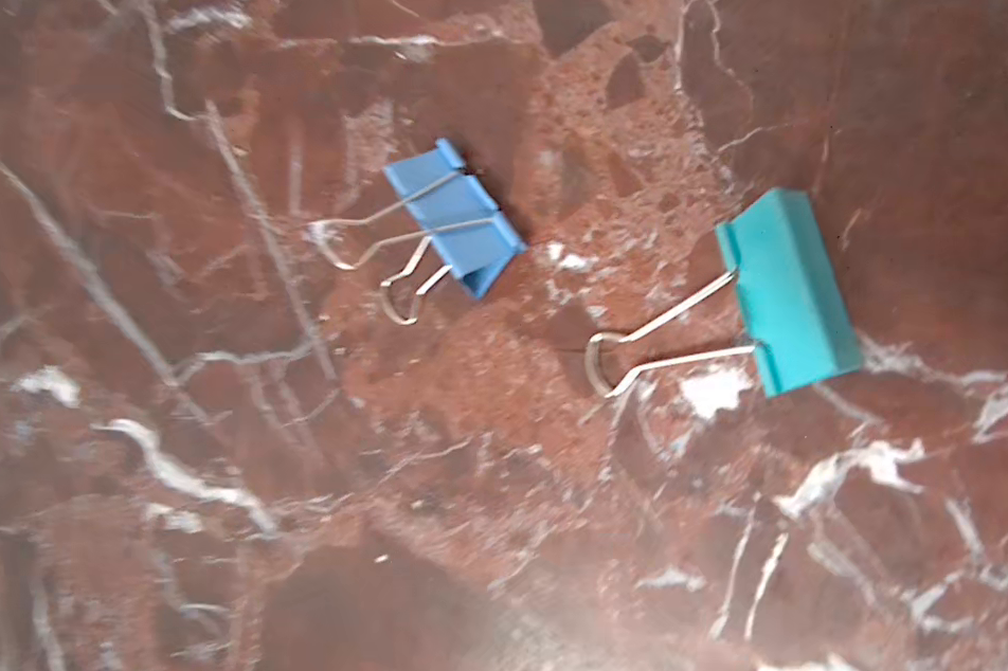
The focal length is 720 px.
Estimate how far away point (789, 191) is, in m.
0.20
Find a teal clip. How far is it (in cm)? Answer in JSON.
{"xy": [803, 345], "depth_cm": 19.5}
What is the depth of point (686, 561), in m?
0.22
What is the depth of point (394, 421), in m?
0.27
